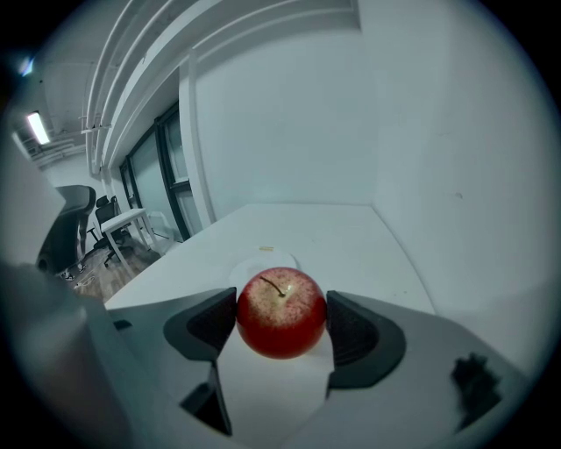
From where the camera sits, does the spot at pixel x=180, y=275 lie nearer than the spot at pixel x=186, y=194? Yep
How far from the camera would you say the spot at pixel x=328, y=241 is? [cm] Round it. I'd say 31 centimetres.
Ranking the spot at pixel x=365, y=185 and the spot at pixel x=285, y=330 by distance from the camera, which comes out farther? I'd go with the spot at pixel x=365, y=185.
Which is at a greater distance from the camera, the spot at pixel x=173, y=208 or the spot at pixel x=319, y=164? Probably the spot at pixel x=173, y=208.
